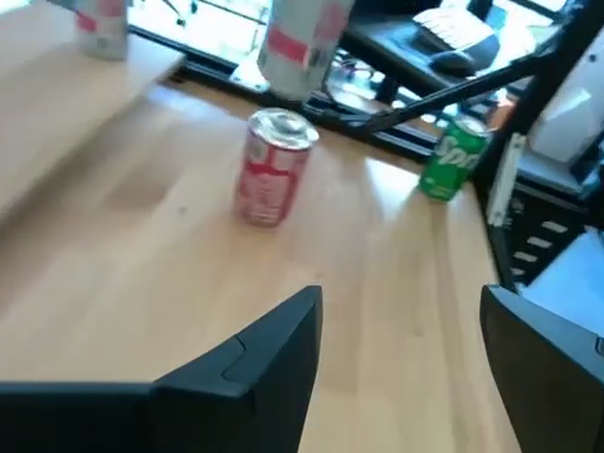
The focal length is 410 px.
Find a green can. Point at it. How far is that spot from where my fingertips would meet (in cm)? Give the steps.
Where the fingertips would meet: at (400, 302), depth ~ 11.0 cm
Green can: at (463, 142), depth ~ 56.2 cm
Forward = object depth - fingertip depth = 56.2 - 11.0 = 45.2 cm
Right of the fingertips ~ 13.0 cm
Down from the fingertips ~ -14.1 cm
Total distance = sqrt(forward**2 + right**2 + down**2) = sqrt(45.2**2 + 13.0**2 + (-14.1)**2) = 49.1 cm
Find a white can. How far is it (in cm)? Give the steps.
Position in the image: (306, 23)
Edge pixels: (267, 35), (333, 53)
Apparent size = sqrt((333 - 267)**2 + (53 - 35)**2) = 68 px
Actual size ~ 5.4 cm
Depth = focal length * actual size / apparent size = 410 * 5.4 / 68 = 32.6 cm
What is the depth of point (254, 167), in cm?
40.2
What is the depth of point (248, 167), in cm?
40.7
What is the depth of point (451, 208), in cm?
63.7
